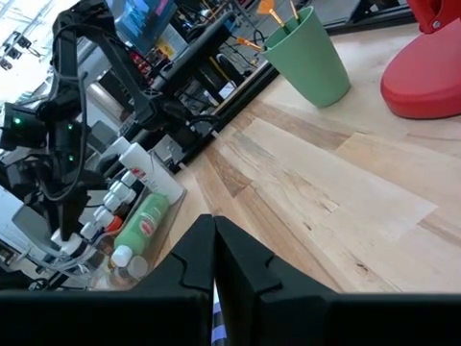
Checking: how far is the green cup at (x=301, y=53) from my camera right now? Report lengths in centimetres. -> 40.7 centimetres.
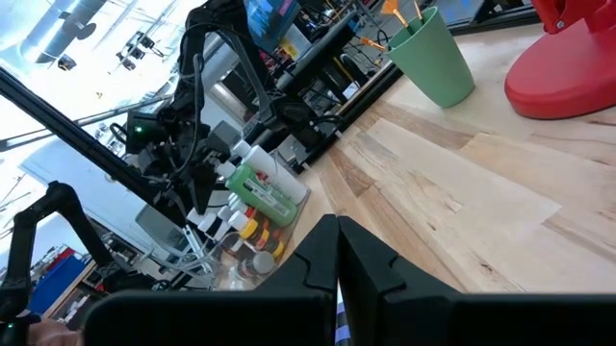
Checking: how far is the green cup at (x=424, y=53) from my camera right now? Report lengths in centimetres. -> 40.7 centimetres.
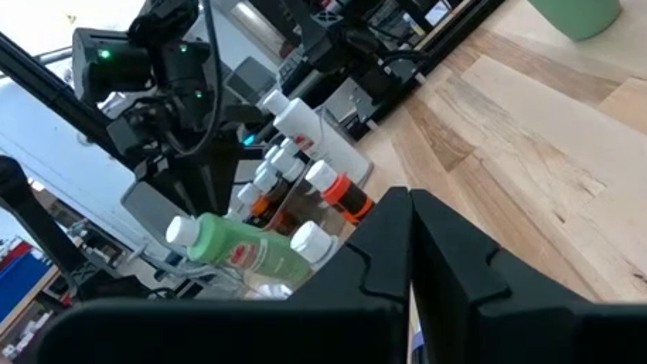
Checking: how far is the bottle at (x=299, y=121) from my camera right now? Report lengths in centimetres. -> 59.5 centimetres.
